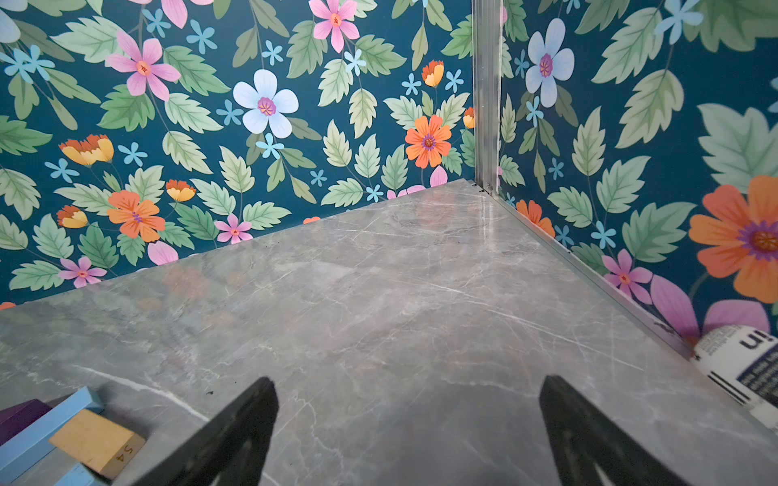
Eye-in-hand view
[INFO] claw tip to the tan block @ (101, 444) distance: 28.1 cm
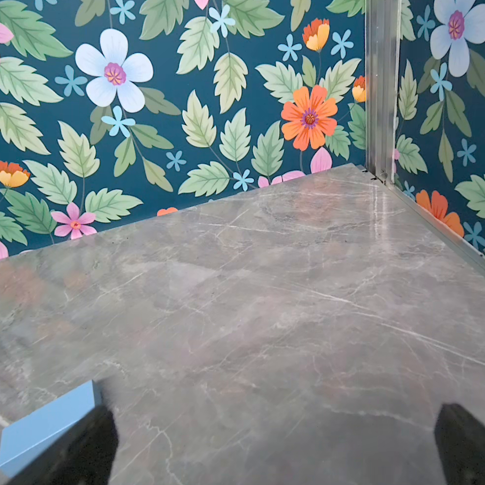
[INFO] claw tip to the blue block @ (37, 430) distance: 21.8 cm
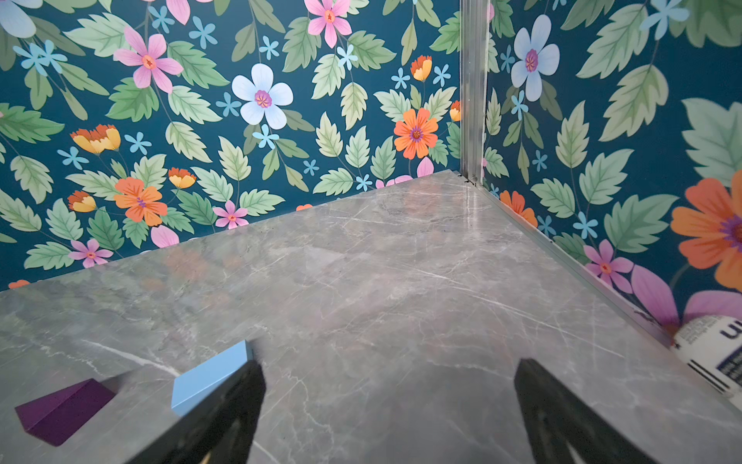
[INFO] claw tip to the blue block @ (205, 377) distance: 21.6 cm
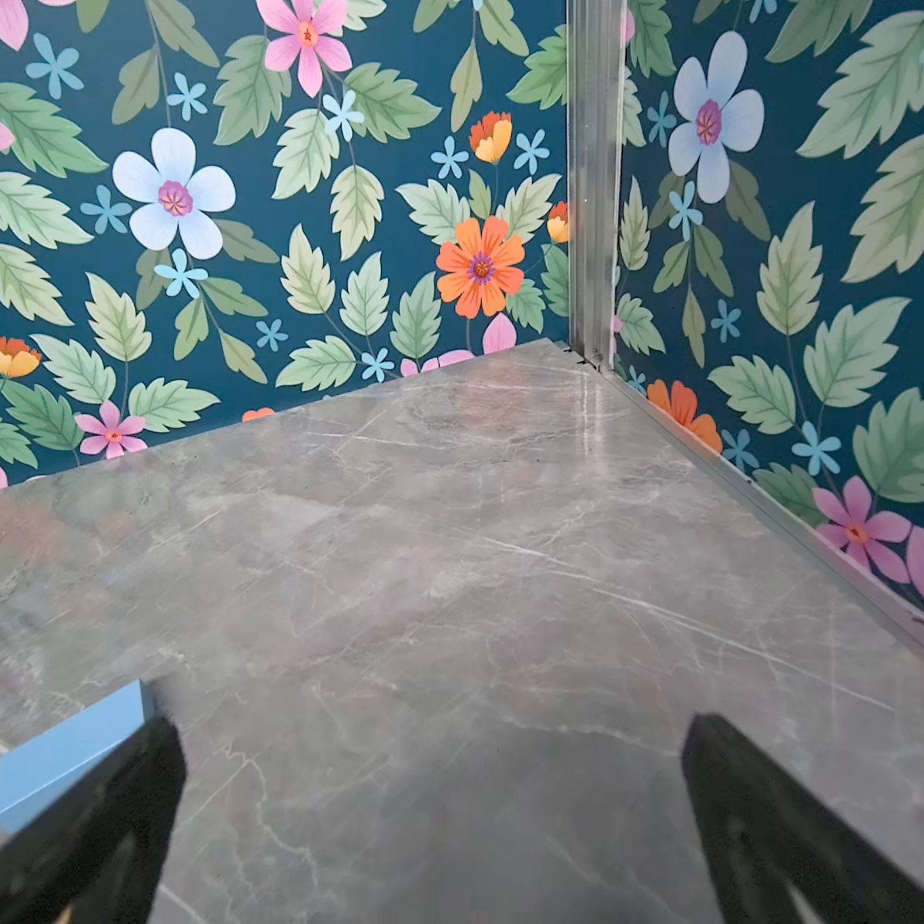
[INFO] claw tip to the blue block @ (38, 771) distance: 22.0 cm
